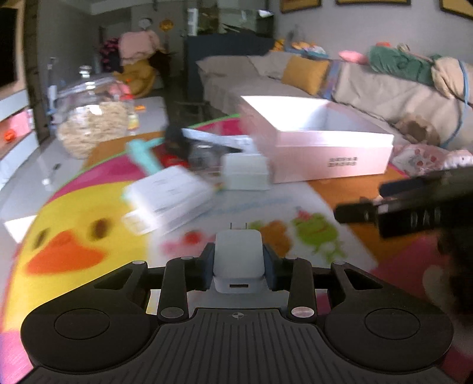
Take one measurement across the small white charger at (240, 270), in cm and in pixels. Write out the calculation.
Real size ≈ 4.1 cm
Edge pixels: (240, 229), (240, 294)
Size in pixels = 294 - 229 = 65 px
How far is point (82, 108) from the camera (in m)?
0.523
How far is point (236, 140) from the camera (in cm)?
34.3
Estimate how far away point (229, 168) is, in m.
0.250
